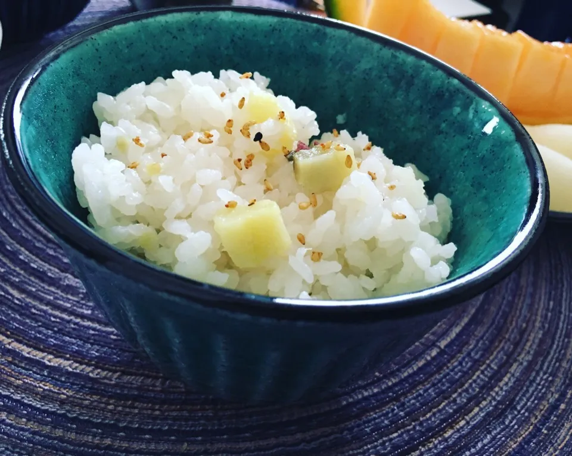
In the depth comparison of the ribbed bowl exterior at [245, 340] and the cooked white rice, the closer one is the ribbed bowl exterior.
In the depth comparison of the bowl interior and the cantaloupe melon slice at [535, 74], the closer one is the bowl interior.
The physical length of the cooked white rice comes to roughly 3.5 in.
